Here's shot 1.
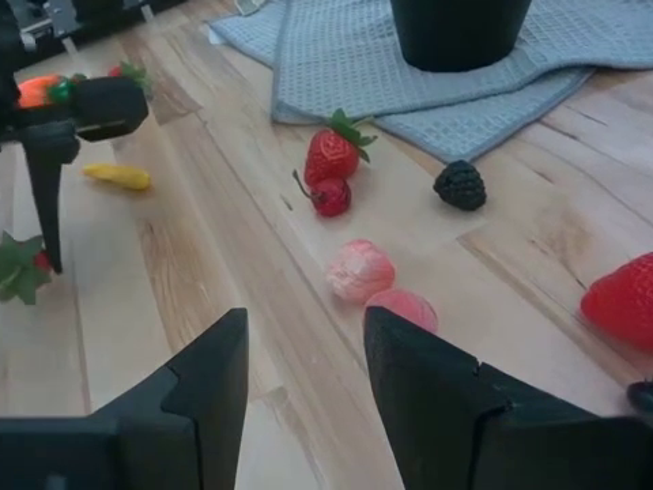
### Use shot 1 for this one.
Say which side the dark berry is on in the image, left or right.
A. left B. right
B

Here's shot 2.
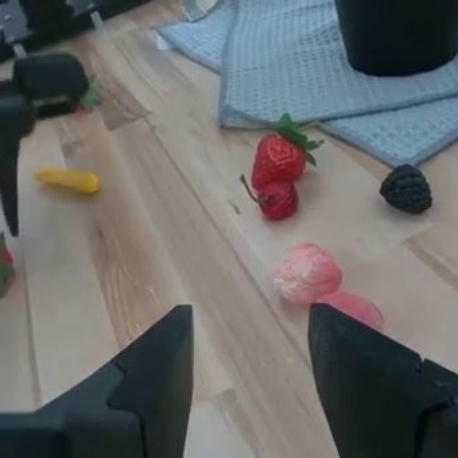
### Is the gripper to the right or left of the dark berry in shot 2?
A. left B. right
A

